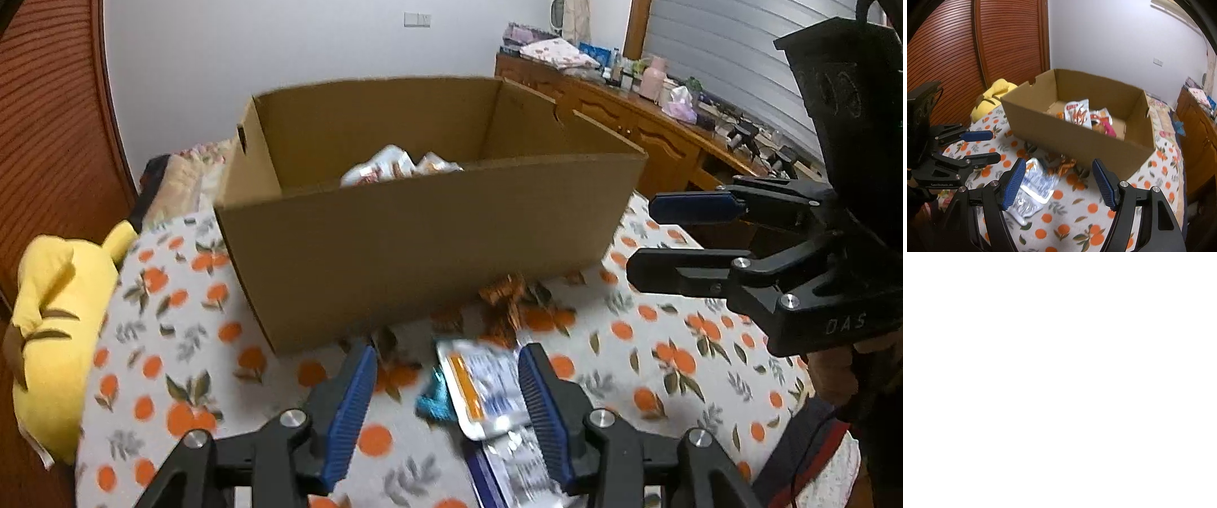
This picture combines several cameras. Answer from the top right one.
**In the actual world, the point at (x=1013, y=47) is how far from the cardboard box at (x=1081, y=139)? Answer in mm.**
About 1012 millimeters

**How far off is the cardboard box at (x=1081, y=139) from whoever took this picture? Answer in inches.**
About 7.3 inches

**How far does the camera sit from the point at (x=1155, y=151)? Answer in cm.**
About 26.0 centimeters

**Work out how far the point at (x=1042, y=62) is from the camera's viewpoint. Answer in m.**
About 1.180 meters

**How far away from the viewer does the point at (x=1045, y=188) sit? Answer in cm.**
About 21.5 centimeters

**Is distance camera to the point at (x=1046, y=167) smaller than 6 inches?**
No

